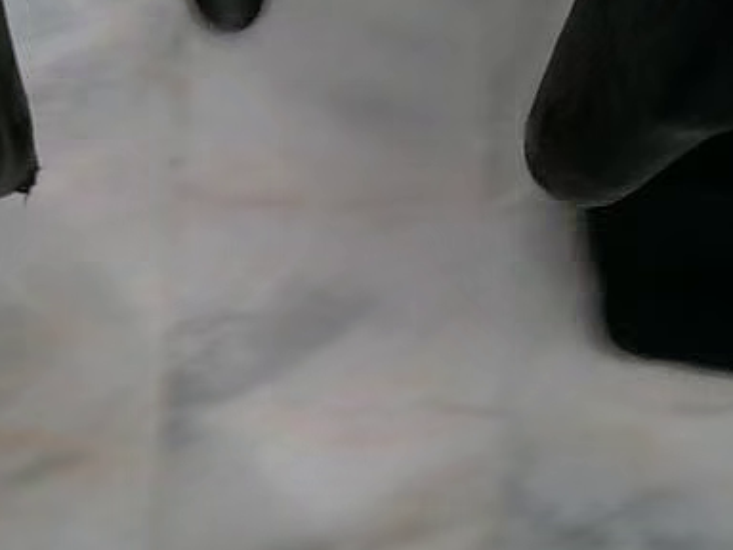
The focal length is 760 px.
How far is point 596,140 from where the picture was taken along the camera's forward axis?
0.301ft

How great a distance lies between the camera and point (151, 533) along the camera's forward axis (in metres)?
0.647

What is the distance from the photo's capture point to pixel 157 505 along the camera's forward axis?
640mm

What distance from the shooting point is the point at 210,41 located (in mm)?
581

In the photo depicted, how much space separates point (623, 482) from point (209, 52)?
0.566 meters

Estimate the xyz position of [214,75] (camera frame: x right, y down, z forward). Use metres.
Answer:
(-0.120, -0.158, 0.587)

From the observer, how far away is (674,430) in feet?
2.587

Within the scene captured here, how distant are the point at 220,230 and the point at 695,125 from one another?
1.802 feet

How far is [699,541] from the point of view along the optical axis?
2.666 feet

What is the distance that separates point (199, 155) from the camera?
1.948ft

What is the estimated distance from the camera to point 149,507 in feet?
2.095

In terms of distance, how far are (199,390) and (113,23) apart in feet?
0.993

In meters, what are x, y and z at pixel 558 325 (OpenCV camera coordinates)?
(0.176, 0.046, 0.735)

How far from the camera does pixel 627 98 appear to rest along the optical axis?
0.083m

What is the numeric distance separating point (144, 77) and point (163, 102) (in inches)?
0.95

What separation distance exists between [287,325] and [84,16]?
29.5cm

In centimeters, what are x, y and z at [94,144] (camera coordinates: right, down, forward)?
(-21.2, -10.2, 57.0)

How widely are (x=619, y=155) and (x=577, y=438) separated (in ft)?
2.346
